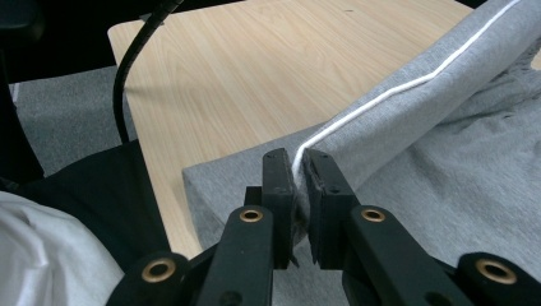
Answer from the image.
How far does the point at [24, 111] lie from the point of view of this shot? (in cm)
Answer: 125.6
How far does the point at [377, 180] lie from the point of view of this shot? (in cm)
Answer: 24.1
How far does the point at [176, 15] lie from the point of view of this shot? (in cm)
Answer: 44.6
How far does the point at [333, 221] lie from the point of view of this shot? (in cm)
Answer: 7.9
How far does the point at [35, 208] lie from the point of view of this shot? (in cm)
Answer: 22.7
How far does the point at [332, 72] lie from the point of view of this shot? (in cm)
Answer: 35.7
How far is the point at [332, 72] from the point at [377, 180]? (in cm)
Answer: 17.4
